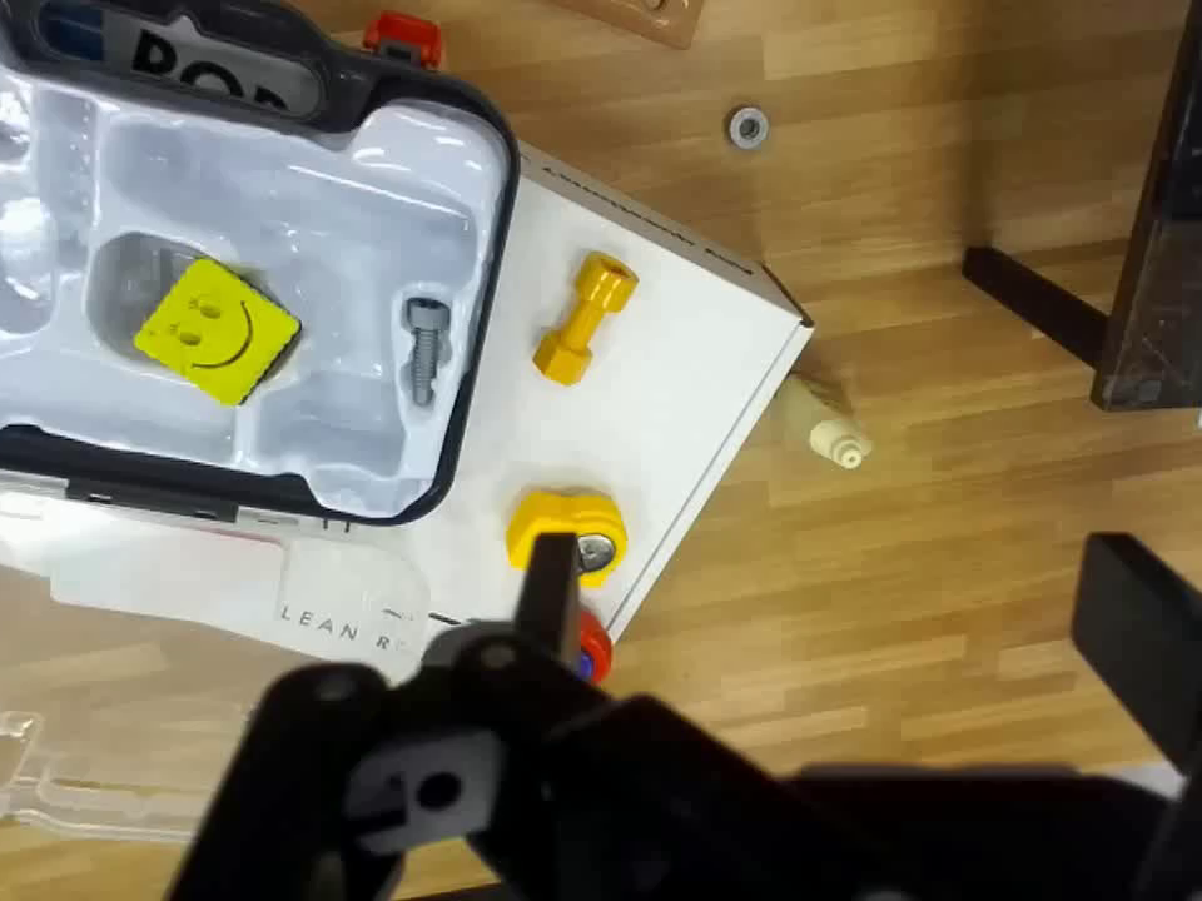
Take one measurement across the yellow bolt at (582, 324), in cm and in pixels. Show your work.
Actual span ≈ 7.1 cm
Endpoints: (553, 380), (617, 261)
Span in the image = sqrt((617 - 553)^2 + (380 - 261)^2) = 135 px
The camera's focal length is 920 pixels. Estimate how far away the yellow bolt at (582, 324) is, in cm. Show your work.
Depth = focal length * actual span / span in the image = 920 * 7.1 / 135 = 48.4 cm
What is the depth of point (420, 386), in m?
0.447
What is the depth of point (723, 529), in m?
0.701
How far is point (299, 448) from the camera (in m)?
0.462
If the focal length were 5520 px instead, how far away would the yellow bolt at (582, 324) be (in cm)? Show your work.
Depth = focal length * actual span / span in the image = 5520 * 7.1 / 135 = 290.3 cm
